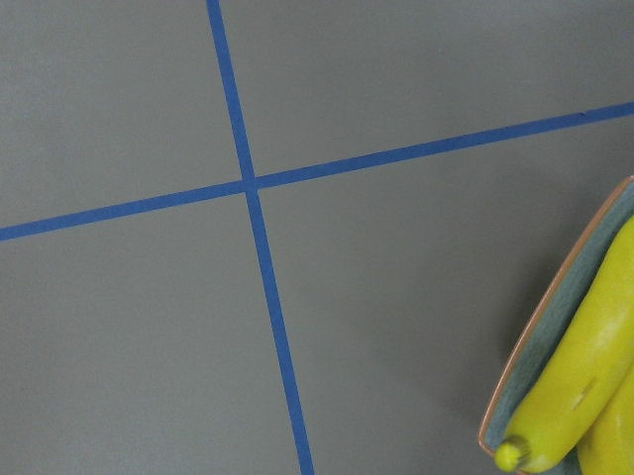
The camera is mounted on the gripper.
(1) Estimate how far from the lens the spot at pixel column 367, row 414 is. Report lengths in meters. Format: JSON
Solution: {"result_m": 0.359}
(2) For the spot at pixel column 537, row 333 and the spot at pixel column 195, row 26, whose distance to the camera is larger? Format: JSON
Solution: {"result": "spot at pixel column 195, row 26"}
(3) Depth to the spot at pixel column 350, row 354, please. Report lengths in meters. Format: JSON
Solution: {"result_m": 0.360}
(4) Please tell me the depth of the spot at pixel column 438, row 61 as seen from the camera. Report lengths in meters. Format: JSON
Solution: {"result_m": 0.363}
(5) How far is the spot at pixel column 166, row 435 from where the picture was taken? Report lengths in meters. Format: JSON
Solution: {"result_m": 0.361}
